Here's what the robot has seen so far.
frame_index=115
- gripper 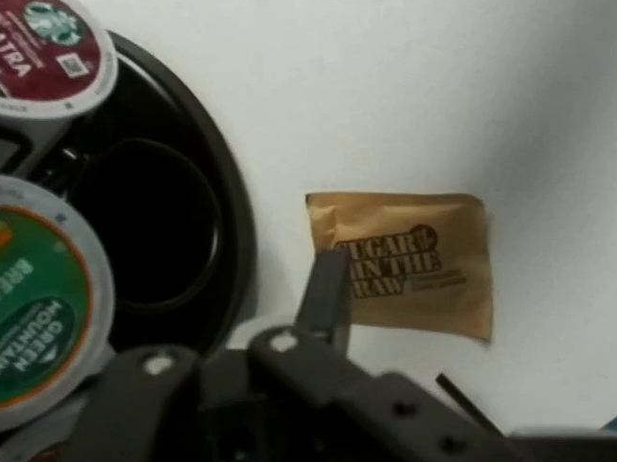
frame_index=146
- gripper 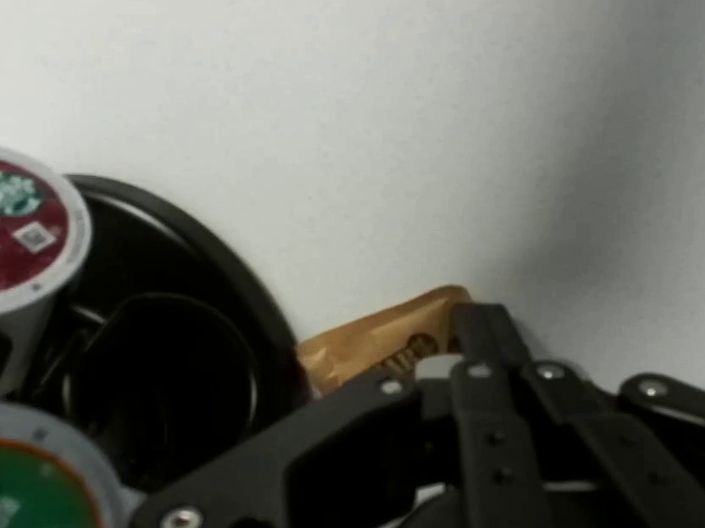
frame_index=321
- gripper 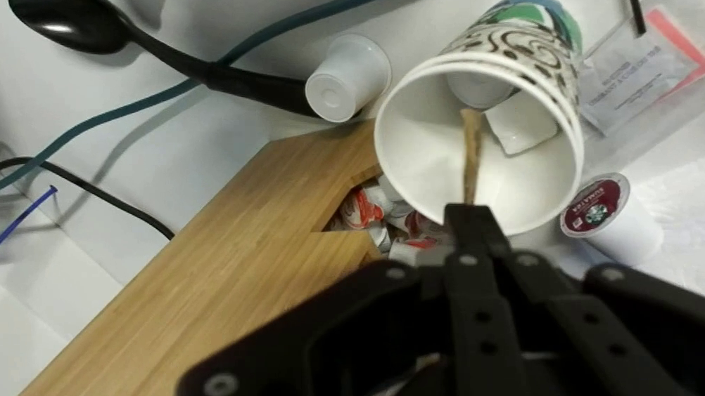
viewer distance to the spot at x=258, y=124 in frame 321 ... 0.426 m
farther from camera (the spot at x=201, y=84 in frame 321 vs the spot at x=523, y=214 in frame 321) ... the spot at x=201, y=84 in frame 321
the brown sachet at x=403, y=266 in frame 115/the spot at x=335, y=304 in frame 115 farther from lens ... the brown sachet at x=403, y=266 in frame 115
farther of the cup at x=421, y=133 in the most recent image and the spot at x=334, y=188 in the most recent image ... the spot at x=334, y=188 in the most recent image
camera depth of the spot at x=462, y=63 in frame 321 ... 0.192 m
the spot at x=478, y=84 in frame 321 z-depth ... 0.249 m
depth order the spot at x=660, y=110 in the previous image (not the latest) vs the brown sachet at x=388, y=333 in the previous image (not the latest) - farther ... the brown sachet at x=388, y=333 in the previous image (not the latest)
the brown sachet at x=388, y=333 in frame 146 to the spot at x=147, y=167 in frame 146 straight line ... 0.093 m
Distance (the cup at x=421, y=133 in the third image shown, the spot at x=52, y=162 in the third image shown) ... 0.523 m
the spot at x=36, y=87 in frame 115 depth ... 0.173 m
